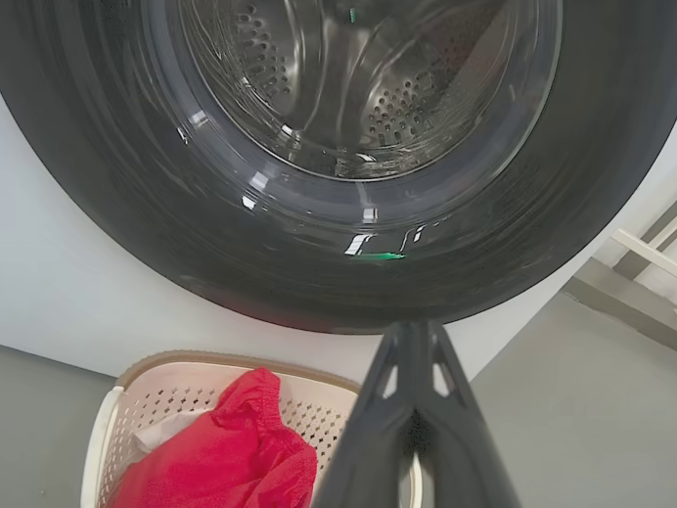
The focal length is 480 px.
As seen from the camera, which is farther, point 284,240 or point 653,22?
point 284,240

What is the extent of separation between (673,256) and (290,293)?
5.115 feet

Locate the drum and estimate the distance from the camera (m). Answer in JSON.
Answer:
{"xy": [394, 100], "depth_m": 0.433}

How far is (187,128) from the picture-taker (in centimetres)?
42.3

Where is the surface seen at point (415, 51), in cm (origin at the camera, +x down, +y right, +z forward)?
(-17.0, 6.5, 40.7)

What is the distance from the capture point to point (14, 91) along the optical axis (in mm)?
373

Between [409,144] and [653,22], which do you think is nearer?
[653,22]

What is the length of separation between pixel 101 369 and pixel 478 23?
1.716ft

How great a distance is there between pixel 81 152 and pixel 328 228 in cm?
20.5

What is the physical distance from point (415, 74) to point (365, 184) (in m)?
0.11

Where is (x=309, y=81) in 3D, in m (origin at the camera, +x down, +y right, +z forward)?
(-0.148, -0.023, 0.430)

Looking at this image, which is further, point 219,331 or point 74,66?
point 219,331

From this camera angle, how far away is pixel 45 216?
0.46 meters

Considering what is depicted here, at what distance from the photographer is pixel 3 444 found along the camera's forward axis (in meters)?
0.48

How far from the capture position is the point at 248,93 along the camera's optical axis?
41.9 centimetres

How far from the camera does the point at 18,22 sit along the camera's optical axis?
0.35 meters

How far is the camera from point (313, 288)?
1.513 feet

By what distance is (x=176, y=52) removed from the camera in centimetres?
39.8
